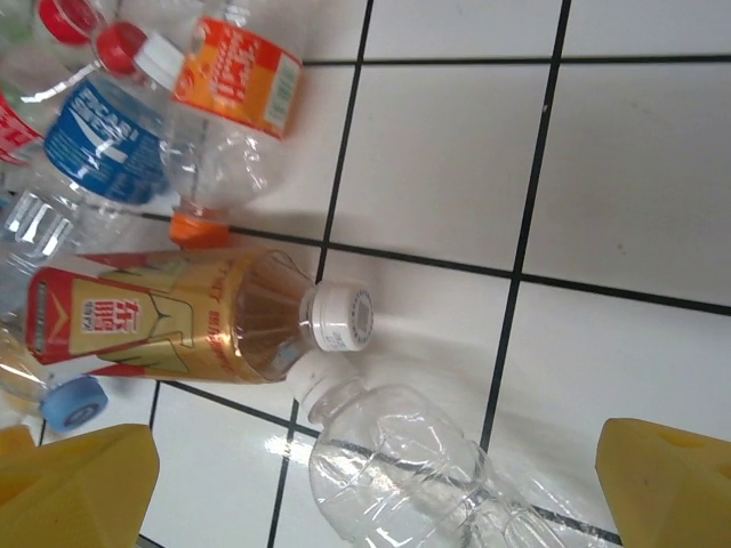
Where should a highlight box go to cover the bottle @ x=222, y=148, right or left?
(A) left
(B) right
A
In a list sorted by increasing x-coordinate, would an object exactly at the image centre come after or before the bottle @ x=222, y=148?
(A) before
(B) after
B
